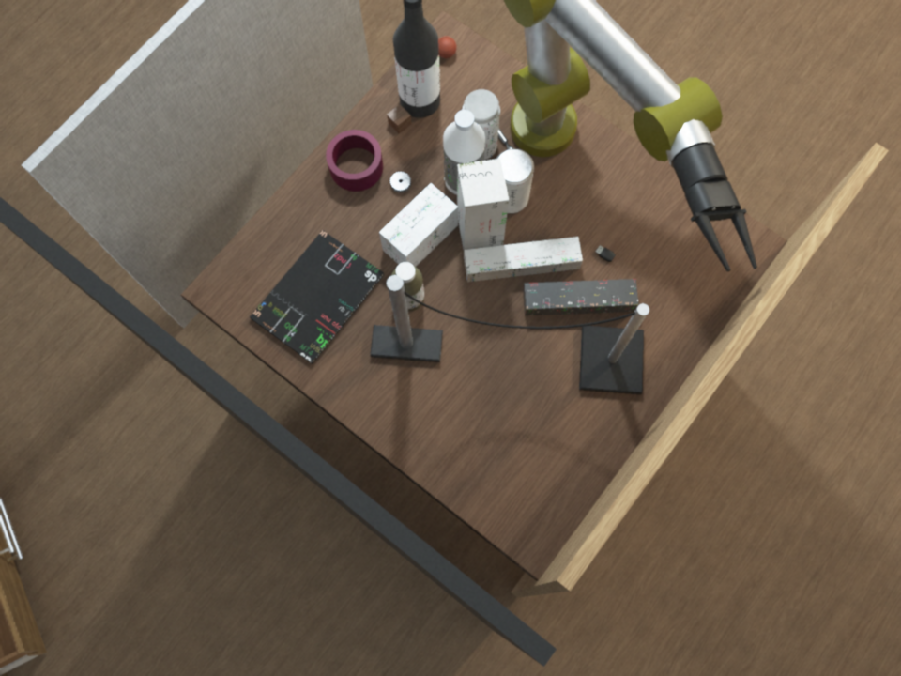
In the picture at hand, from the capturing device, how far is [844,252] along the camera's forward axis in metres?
2.27

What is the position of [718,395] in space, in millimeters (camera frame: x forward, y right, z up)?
(2170, 651, -140)

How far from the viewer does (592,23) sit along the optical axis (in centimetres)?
131.1

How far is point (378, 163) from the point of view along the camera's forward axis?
5.165 ft

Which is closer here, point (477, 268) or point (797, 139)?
point (477, 268)

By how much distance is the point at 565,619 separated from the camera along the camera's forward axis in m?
2.02

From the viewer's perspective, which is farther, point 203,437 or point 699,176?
point 203,437

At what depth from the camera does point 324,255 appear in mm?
1565

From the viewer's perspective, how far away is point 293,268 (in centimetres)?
155.9

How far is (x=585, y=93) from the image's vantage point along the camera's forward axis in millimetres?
1503

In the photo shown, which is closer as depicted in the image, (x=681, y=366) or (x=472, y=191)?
(x=472, y=191)

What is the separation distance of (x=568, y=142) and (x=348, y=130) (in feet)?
1.29

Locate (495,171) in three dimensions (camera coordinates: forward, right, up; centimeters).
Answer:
(140.7, 7.0, 26.2)

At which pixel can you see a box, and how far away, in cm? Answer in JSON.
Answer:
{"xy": [580, 297], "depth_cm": 151.2}

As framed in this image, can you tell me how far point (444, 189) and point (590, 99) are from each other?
3.153 feet

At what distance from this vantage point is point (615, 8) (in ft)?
8.16

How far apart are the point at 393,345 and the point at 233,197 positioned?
72.5 cm

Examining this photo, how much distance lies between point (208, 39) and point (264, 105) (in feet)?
0.98
